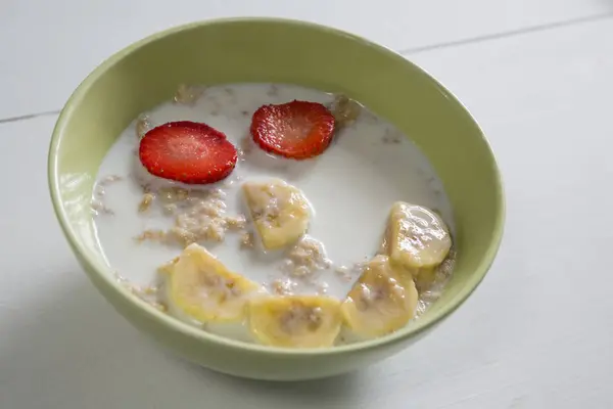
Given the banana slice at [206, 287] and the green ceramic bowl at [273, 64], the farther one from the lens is the green ceramic bowl.
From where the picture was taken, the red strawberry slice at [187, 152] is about 0.44 meters away.
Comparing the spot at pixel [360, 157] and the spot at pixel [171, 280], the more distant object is the spot at pixel [360, 157].
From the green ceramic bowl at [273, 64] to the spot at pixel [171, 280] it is 0.11 meters.
